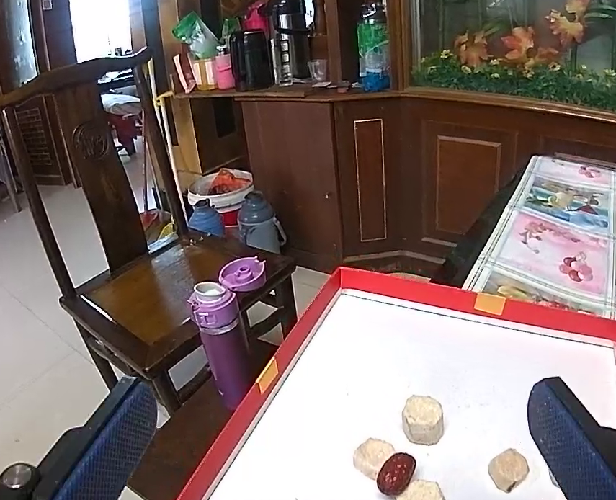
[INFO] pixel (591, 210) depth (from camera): 53 cm.
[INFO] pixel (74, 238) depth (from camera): 245 cm.
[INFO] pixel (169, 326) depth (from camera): 85 cm.
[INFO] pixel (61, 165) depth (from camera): 334 cm.
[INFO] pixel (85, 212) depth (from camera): 278 cm.
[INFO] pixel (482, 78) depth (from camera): 133 cm.
